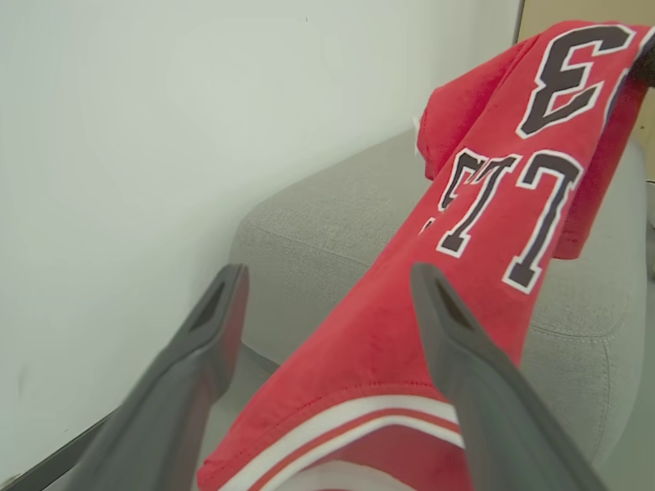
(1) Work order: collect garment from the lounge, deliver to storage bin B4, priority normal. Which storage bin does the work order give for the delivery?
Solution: Bin B4
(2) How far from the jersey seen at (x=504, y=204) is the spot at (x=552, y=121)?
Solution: The distance is about 6.0 centimetres.
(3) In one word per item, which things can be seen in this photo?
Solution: Jersey, seat, wall, gripper
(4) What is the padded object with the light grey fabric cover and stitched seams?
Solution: A piece of upholstered furniture
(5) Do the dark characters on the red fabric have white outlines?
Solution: Yes, the dark characters are outlined in white.
